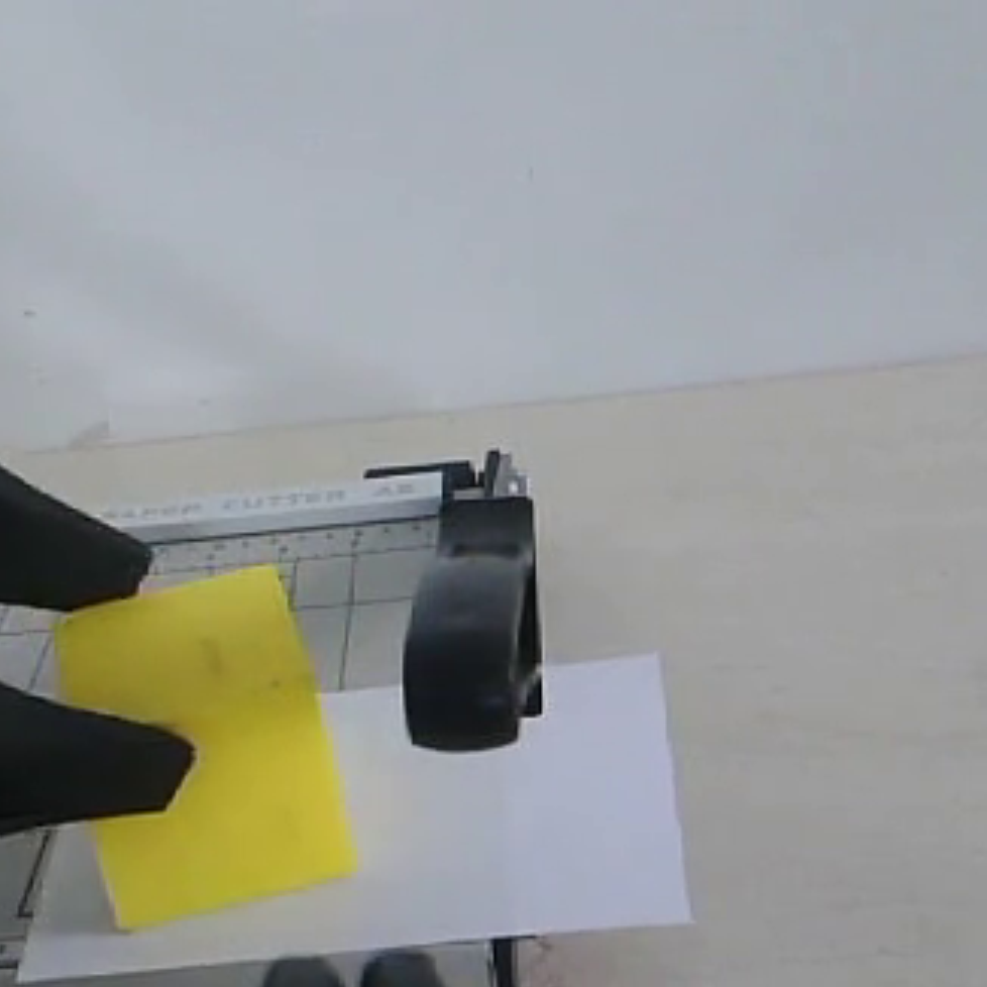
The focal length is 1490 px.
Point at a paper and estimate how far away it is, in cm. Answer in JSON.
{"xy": [204, 658], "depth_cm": 35.9}
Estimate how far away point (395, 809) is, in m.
0.395
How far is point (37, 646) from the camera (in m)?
0.487
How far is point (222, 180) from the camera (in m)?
0.609
